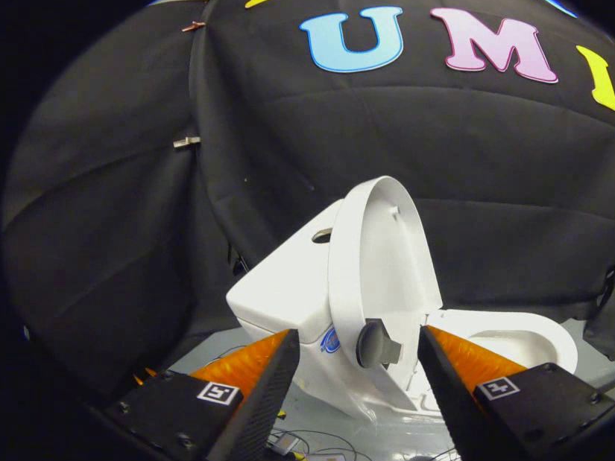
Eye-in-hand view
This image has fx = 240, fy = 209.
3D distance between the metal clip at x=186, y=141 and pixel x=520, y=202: 47.0 inches
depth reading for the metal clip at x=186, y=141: 31.2 inches
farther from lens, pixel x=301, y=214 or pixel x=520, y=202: pixel x=301, y=214
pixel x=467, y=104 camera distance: 17.5 inches
